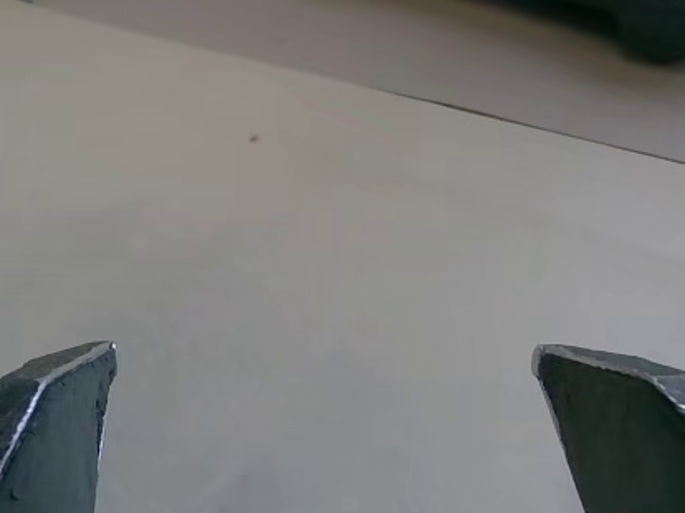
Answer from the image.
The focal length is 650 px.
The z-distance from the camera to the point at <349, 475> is 128 millimetres.
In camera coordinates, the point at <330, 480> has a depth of 127 millimetres.
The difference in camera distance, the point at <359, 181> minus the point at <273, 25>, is -86 millimetres.
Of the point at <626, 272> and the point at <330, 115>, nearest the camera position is the point at <626, 272>.
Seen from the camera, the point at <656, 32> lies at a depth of 245 millimetres.
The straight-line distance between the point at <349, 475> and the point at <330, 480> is 4 millimetres.
